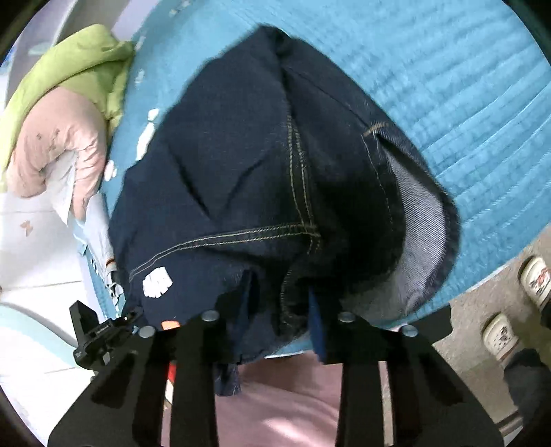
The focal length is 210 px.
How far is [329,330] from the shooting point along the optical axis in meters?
0.073

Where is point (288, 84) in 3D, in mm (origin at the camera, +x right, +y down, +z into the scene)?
(11, -110, 138)

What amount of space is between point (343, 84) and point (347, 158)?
0.060m

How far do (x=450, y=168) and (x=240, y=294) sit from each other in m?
0.148

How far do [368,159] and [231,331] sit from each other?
0.119 m

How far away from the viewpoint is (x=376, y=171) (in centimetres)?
11.5

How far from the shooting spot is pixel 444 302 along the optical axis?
0.335 feet

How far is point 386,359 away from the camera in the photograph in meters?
0.060

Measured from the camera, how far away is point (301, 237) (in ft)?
0.428

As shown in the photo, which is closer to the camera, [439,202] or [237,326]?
[237,326]

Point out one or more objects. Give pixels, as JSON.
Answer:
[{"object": "teal quilted bed", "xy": [465, 86]}]

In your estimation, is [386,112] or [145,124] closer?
[386,112]

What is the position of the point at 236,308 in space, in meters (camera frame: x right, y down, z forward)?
(-0.017, 0.037, 0.088)

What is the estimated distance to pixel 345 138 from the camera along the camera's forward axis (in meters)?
0.122

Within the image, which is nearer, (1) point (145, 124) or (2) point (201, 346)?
(2) point (201, 346)

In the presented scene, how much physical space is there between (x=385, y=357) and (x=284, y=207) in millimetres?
103

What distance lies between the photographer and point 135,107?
35.2 centimetres

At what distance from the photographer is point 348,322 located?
0.075 m
